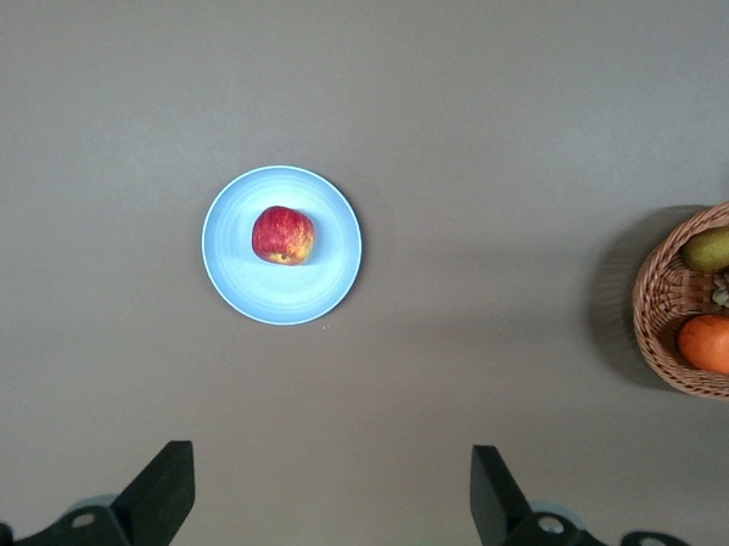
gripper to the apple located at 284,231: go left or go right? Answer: left
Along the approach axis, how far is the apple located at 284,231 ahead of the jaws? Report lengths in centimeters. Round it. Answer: 37 cm
